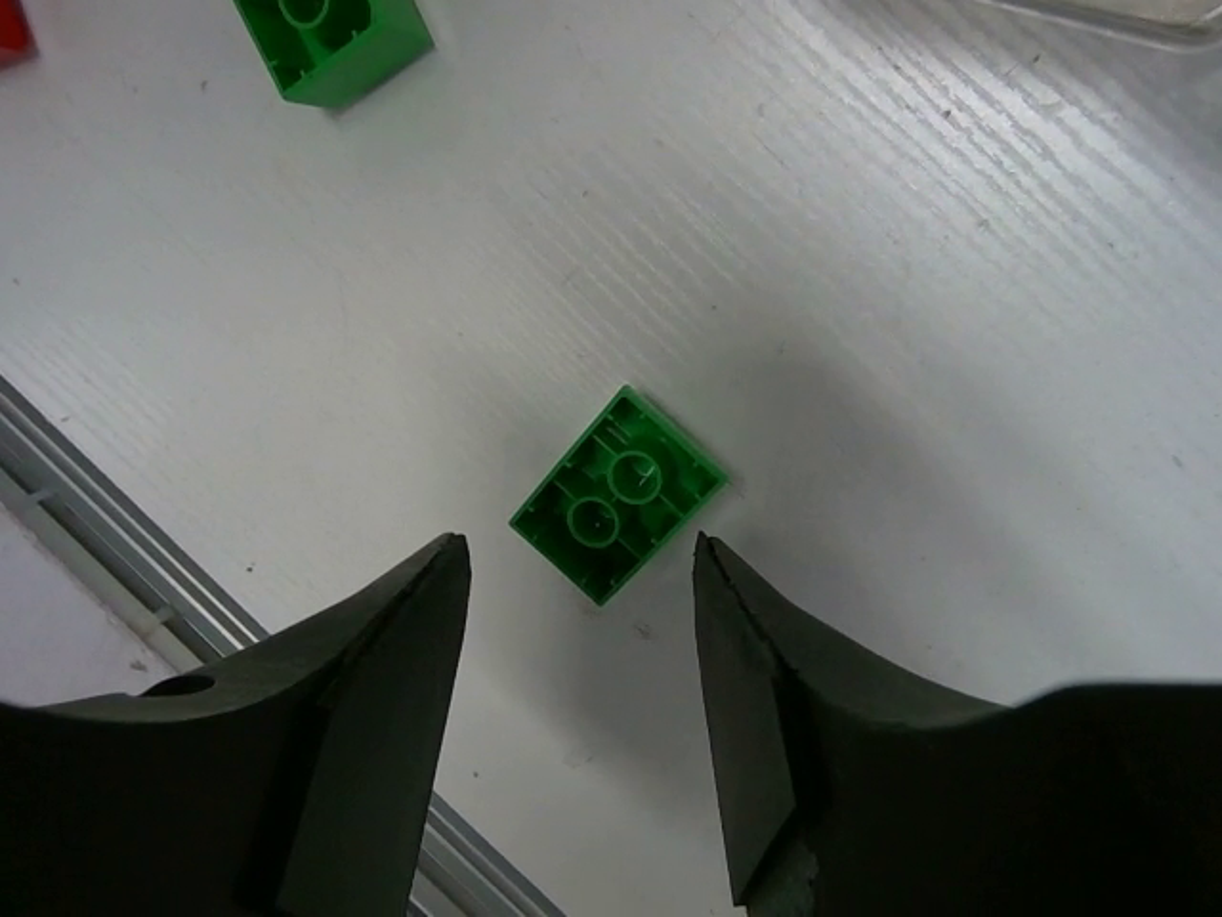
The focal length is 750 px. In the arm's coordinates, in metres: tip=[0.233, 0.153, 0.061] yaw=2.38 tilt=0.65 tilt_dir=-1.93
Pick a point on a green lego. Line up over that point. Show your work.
Green lego: at (619, 493)
Going straight down, the gripper lands at: (620, 504)
Error right in the image ≈ 0.000 m
Error up in the image ≈ 0.003 m
Image right, in the arm's axes = (cos(yaw), sin(yaw)) = (cos(2.38), sin(2.38)) = (-0.724, 0.690)
Image up, in the arm's axes = (-sin(yaw), cos(yaw)) = (-0.690, -0.724)
Move = error right × image right + error up × image up = 0.000 × (-0.724, 0.690) + 0.003 × (-0.690, -0.724) = (-0.002, -0.002) m
Target = tip + move = (0.233, 0.153) + (-0.002, -0.002) = (0.231, 0.151) m
Length of the move = √((-0.002)² + (-0.002)²) = 0.003 m
Lined up before the move (within 0.02 m)? 0.003 < 0.02, so yes
